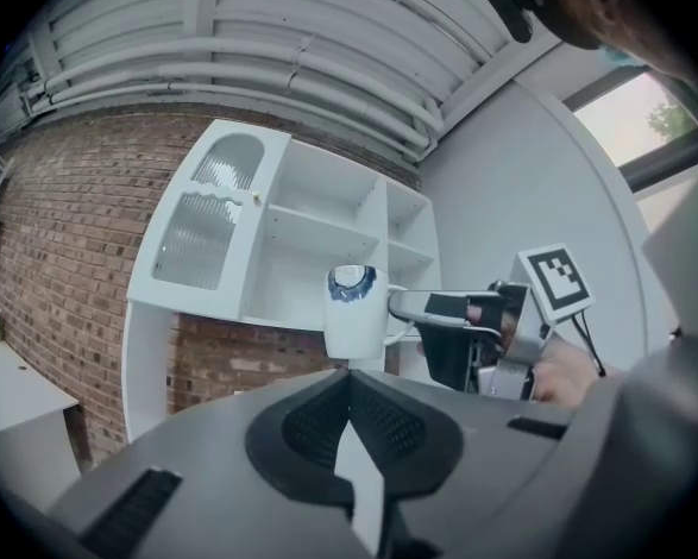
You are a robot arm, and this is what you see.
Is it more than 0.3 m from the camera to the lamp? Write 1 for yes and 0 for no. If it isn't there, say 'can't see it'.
can't see it
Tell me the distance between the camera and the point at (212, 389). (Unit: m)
The range from the camera to the point at (212, 389) is 0.53 m.
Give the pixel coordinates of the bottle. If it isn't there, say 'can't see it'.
can't see it
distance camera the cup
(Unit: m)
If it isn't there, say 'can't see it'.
The cup has a depth from the camera of 0.18 m.
